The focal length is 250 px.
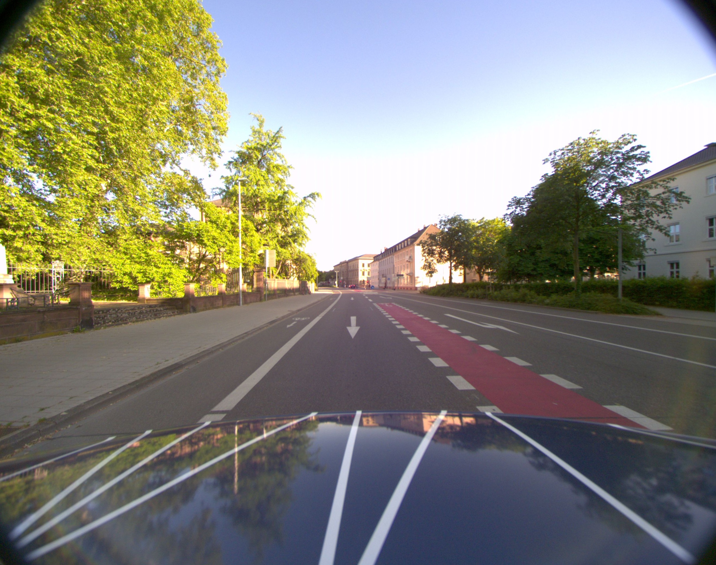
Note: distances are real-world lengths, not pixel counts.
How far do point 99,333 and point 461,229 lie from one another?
102 ft

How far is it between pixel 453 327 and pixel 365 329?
329 cm

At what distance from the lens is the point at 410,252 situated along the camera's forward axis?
63.9 meters

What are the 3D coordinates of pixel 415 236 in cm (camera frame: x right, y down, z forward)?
(1482, -1284, 6649)

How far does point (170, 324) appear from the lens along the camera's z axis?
9.88 metres

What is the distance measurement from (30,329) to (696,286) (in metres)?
27.6

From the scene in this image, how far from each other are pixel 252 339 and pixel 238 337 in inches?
16.0

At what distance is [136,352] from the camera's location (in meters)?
5.94

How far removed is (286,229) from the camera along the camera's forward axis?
30.9 m

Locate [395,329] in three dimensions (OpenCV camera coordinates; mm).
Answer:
(1293, 1582, 8960)

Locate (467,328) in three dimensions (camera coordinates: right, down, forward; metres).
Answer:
(3.82, 1.52, 8.89)

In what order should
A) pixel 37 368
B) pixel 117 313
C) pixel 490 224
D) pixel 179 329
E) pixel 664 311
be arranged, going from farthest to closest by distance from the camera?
1. pixel 490 224
2. pixel 664 311
3. pixel 117 313
4. pixel 179 329
5. pixel 37 368

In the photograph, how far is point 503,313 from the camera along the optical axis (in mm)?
13266

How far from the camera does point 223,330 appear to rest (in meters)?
8.83

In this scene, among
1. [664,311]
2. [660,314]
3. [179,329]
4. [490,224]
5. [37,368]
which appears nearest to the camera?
[37,368]

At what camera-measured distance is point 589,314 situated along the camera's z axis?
43.3 ft

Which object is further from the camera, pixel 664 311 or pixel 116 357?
pixel 664 311

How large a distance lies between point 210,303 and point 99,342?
7417 mm

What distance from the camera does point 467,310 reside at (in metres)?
14.6

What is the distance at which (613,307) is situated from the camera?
1286 cm

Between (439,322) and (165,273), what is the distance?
15557 mm

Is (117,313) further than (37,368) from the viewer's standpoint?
Yes
